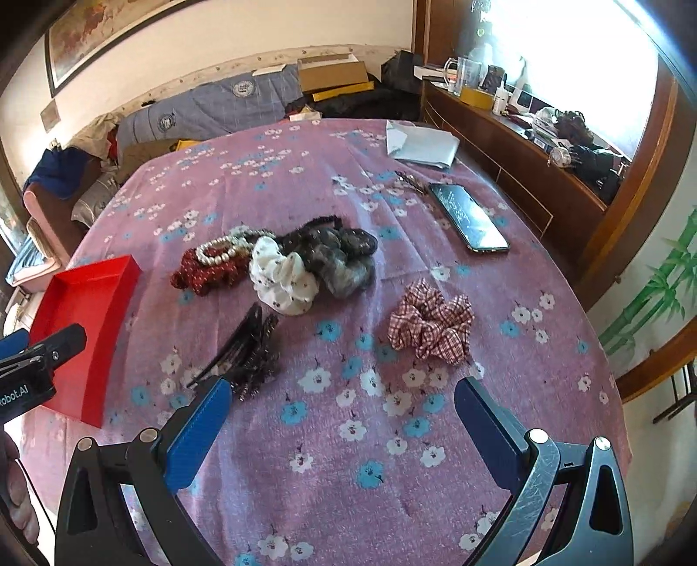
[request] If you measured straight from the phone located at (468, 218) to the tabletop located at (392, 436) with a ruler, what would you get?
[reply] 12.2 in.
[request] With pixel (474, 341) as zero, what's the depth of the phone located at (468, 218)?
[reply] 3.9 in.
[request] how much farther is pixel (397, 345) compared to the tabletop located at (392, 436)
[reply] 1.6 in.
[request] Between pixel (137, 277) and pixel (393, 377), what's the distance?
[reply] 14.3 in.
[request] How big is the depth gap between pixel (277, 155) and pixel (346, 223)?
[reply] 5.6 in.
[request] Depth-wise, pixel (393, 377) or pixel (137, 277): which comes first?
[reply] Pixel (393, 377).
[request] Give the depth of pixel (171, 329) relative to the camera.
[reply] 10.1 in.
